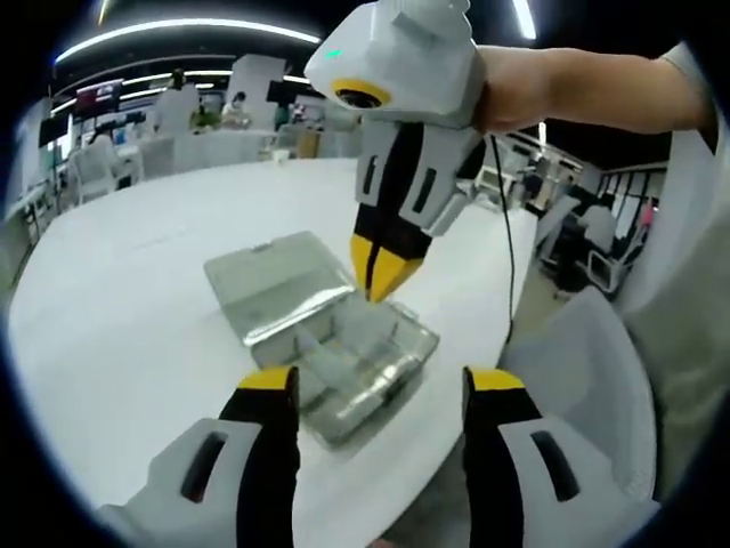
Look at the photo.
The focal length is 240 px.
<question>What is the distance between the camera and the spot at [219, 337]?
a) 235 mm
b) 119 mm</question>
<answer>a)</answer>
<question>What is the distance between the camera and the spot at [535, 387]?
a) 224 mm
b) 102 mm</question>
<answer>a)</answer>
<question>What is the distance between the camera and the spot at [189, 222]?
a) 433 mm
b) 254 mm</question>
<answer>a)</answer>
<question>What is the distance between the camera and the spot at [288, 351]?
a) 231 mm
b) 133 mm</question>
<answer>a)</answer>
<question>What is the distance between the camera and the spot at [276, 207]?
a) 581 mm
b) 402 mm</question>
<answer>a)</answer>
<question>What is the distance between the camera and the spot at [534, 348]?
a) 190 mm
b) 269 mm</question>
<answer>b)</answer>
